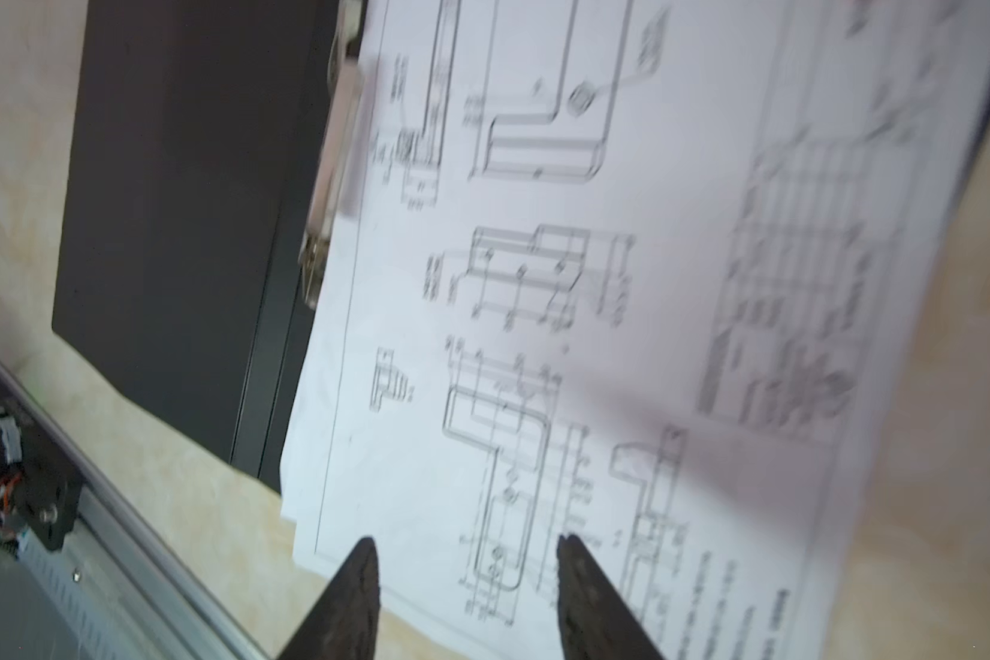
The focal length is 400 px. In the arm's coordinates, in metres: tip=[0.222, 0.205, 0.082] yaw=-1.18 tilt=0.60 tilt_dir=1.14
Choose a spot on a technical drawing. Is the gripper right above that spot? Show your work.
Technical drawing: at (862, 67)
Where the gripper would land: (539, 456)
Offset right in the picture: about 0.095 m
Offset up in the picture: about 0.121 m
Picture right, in the arm's axes = (cos(yaw), sin(yaw)) = (cos(-1.18), sin(-1.18)) = (0.381, -0.925)
Picture up, in the arm's axes = (-sin(yaw), cos(yaw)) = (0.925, 0.381)
Move = offset right * picture right + offset up * picture up = 0.095 * (0.381, -0.925) + 0.121 * (0.925, 0.381) = (0.148, -0.042) m
Goal = tip + move = (0.222, 0.205) + (0.148, -0.042) = (0.370, 0.163) m
Length of the move = sqrt(0.148^2 + (-0.042)^2) = 0.154 m
Lined up (within 0.02 m)? 0.154 >= 0.02, so no
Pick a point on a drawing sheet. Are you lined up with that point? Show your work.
Drawing sheet: at (658, 162)
Where the gripper would land: (539, 456)
Offset right in the picture: about 0.041 m
Offset up in the picture: about 0.103 m
Picture right, in the arm's axes = (cos(yaw), sin(yaw)) = (cos(-1.18), sin(-1.18)) = (0.381, -0.925)
Picture up, in the arm's axes = (-sin(yaw), cos(yaw)) = (0.925, 0.381)
Move = offset right * picture right + offset up * picture up = 0.041 * (0.381, -0.925) + 0.103 * (0.925, 0.381) = (0.111, 0.001) m
Goal = tip + move = (0.222, 0.205) + (0.111, 0.001) = (0.333, 0.206) m
Length of the move = sqrt(0.111^2 + 0.001^2) = 0.111 m
Lined up (within 0.02 m)? 0.111 >= 0.02, so no
